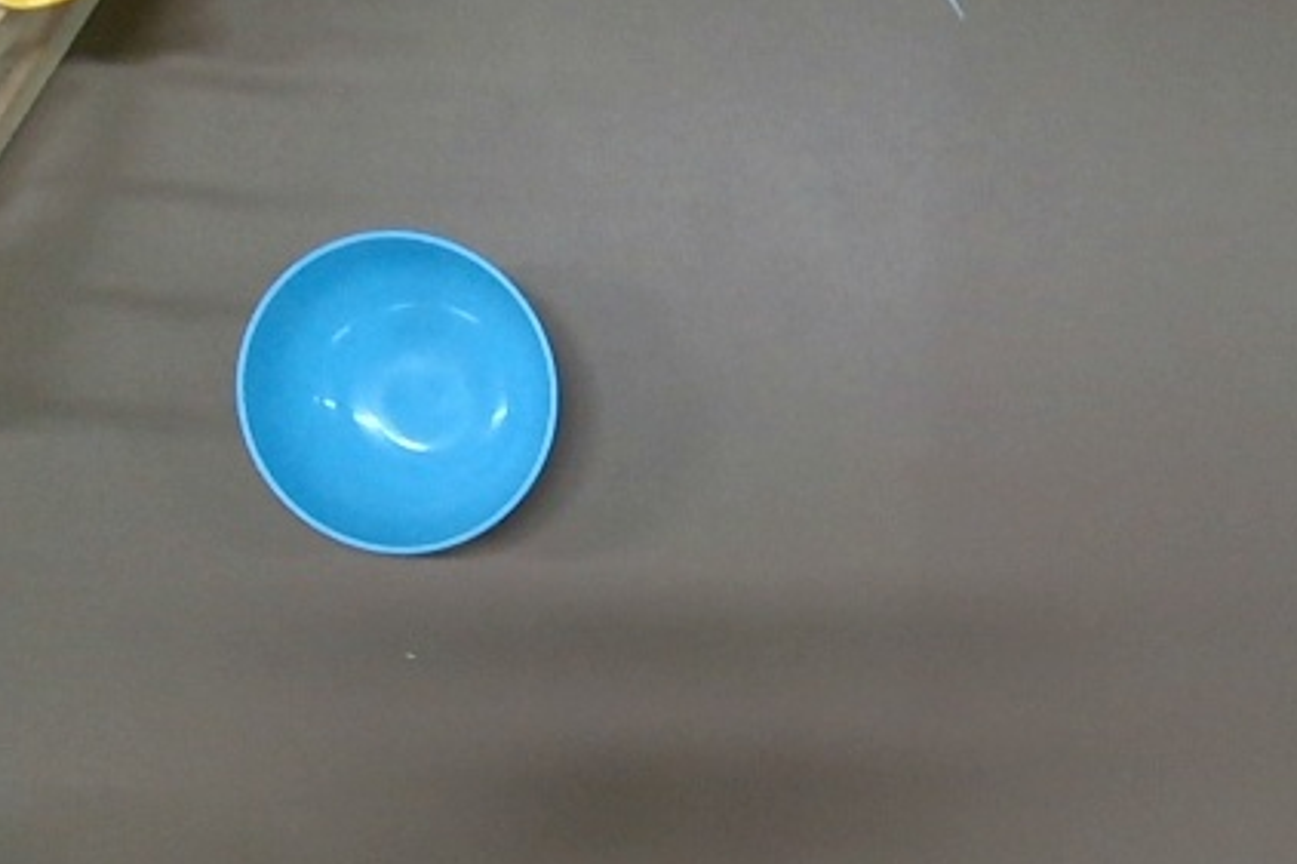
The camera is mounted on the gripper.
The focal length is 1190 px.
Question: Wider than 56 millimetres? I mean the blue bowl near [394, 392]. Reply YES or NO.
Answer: YES

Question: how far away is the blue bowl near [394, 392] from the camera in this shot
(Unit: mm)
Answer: Maybe 532 millimetres.

